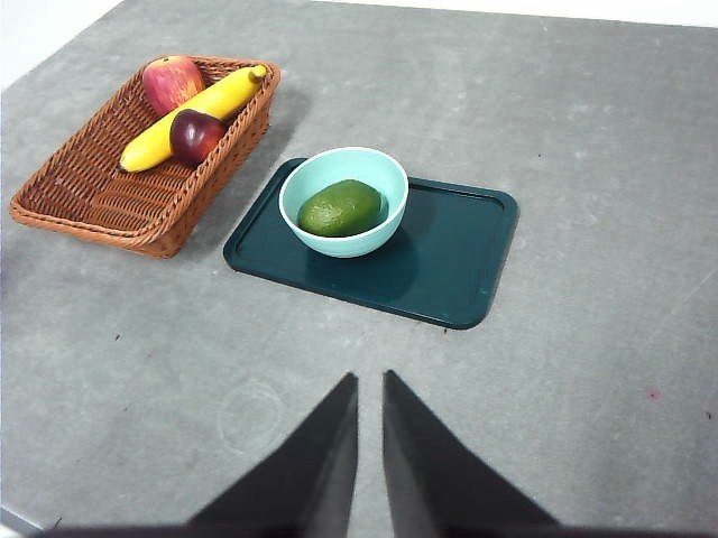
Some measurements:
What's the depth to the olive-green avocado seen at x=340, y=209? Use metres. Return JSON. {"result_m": 0.458}
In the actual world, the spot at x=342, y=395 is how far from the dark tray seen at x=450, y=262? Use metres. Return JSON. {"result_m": 0.371}
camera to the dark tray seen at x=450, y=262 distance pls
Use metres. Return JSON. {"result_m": 0.469}
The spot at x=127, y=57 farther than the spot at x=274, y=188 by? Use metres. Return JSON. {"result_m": 0.235}
